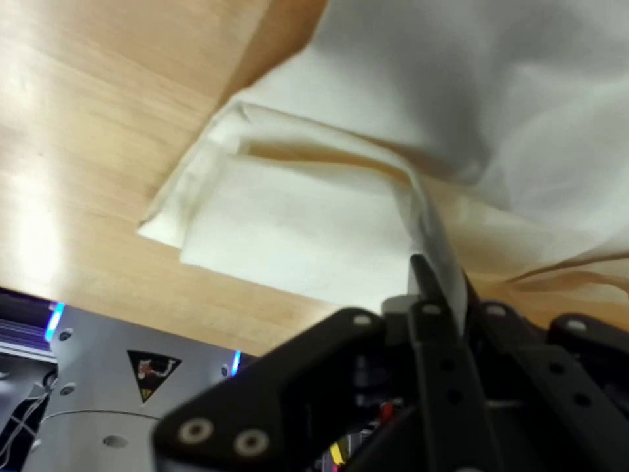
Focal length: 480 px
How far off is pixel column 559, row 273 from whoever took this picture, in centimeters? Looks like 21.8 centimeters.
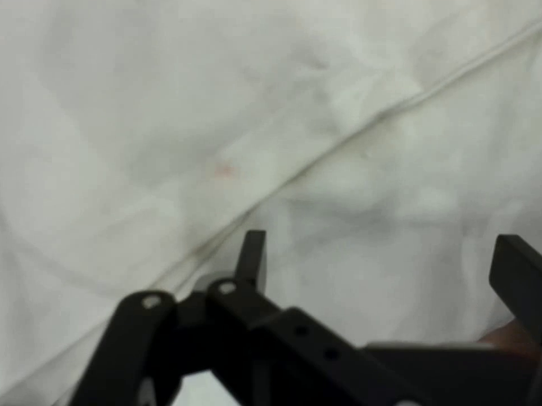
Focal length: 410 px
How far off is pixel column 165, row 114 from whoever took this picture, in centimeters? Looks like 16.4 centimeters.
